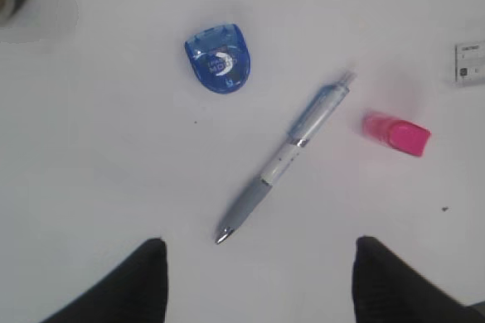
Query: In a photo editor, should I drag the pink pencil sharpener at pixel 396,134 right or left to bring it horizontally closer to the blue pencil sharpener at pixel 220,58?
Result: left
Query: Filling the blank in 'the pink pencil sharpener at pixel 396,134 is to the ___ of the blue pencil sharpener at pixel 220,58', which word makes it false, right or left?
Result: left
